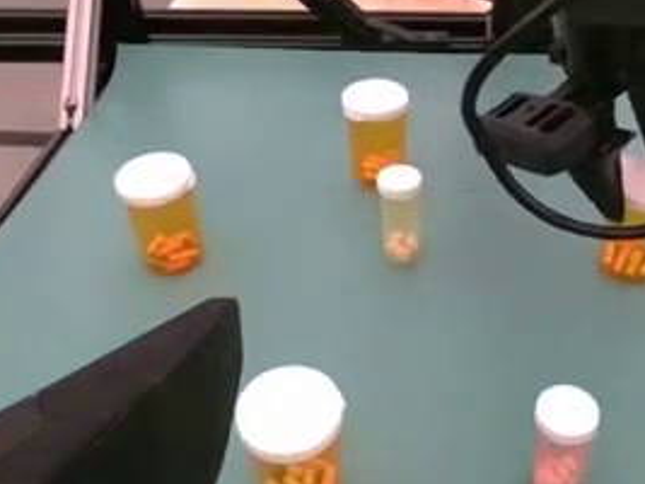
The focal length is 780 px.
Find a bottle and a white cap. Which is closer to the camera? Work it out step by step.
Bottle: at (402, 180), depth ≈ 46.6 cm
White cap: at (288, 419), depth ≈ 32.5 cm
Depths: 32.5 < 46.6
Closer to the camera: white cap
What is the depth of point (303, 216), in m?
0.529
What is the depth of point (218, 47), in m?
0.710
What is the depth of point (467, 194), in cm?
54.3
